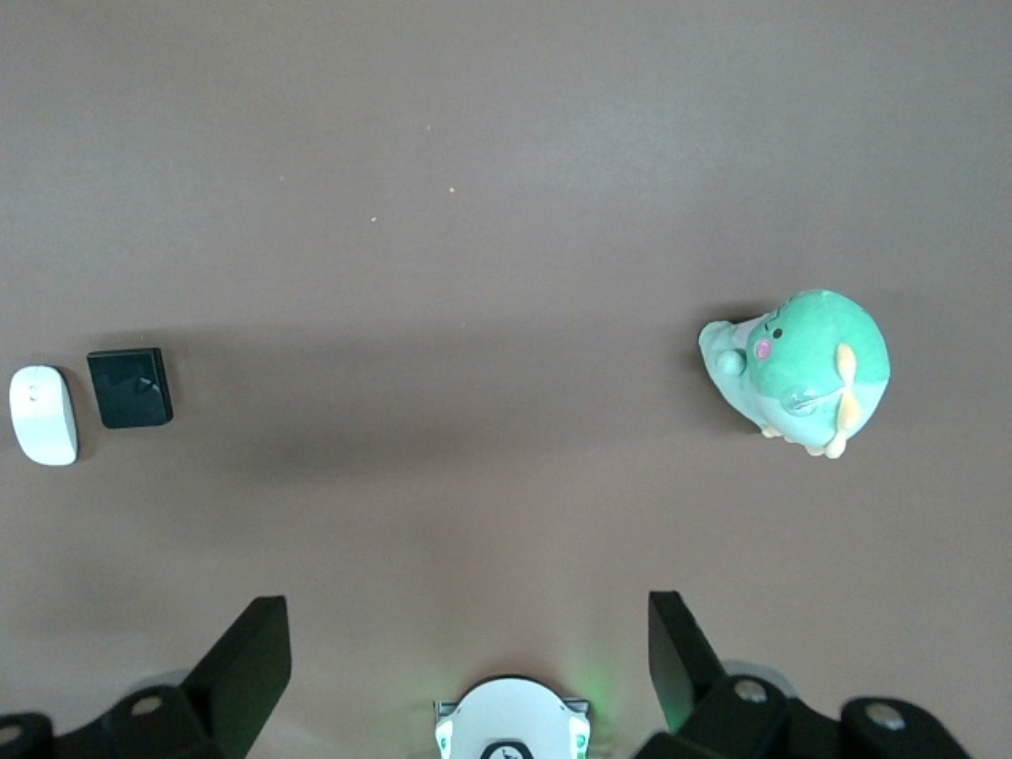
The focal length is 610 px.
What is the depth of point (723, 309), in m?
0.62
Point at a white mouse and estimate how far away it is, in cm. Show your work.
Position in the image: (40, 399)
Endpoints: (32, 366), (52, 465)
Size in the image = sqrt((52 - 32)^2 + (465 - 366)^2) = 101 px
Real size ≈ 11.0 cm
Depth = focal length * real size / size in the image = 610 * 11.0 / 101 = 66.4 cm
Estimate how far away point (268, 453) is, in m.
0.67
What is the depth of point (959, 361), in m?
0.62
